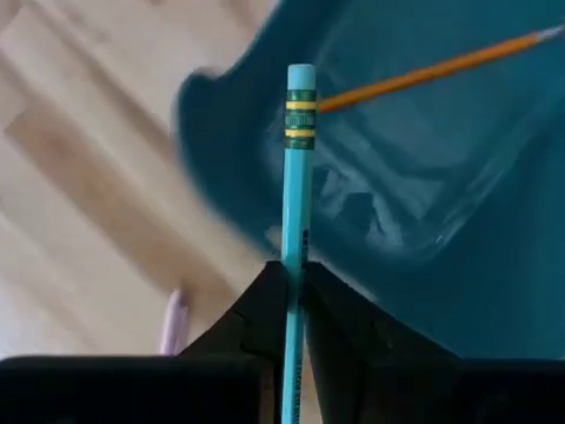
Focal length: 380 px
Prompt: Depth estimate for the point at column 39, row 183, please. I need it in inches. Roughly is fine. Spell it out.
Response: eleven inches

Prompt: What distance separates the point at column 183, row 91 from the camera? I need it in inches. Roughly is fine. Spell it out.
Response: six inches

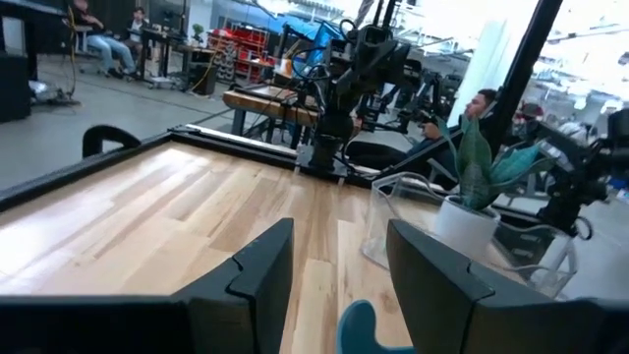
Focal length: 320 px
Prompt: Depth estimate for the point at column 100, row 18, please. I need it in inches. Roughly is fine. Spell it out.
Response: one hundred seventy-five inches

Prompt: What distance separates the point at column 530, row 215 from the camera? I need it in inches. Roughly is fine. Spell it out.
Response: thirty-three inches

